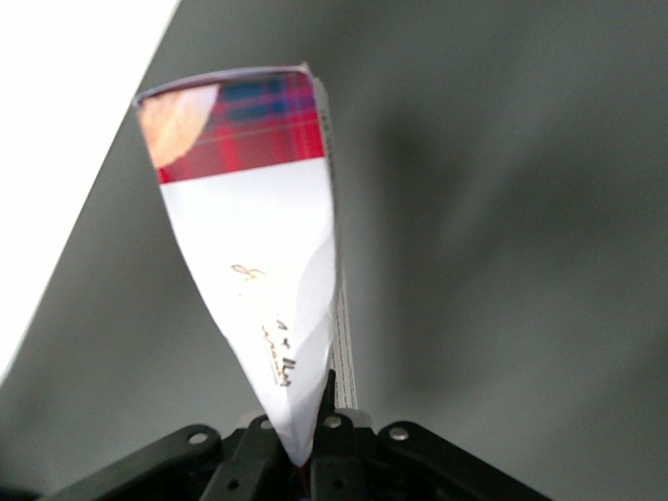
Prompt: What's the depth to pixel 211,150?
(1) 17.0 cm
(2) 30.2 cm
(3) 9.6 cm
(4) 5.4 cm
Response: (3) 9.6 cm

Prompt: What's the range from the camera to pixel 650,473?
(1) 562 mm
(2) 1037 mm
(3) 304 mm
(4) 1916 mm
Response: (3) 304 mm

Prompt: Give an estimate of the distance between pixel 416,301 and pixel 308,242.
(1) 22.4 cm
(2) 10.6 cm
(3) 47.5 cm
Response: (1) 22.4 cm

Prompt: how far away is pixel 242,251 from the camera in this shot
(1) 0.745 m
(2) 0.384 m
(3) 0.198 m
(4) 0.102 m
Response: (4) 0.102 m

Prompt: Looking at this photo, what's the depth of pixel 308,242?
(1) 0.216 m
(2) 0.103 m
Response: (2) 0.103 m

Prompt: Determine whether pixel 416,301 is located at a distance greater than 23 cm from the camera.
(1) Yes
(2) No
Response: (1) Yes

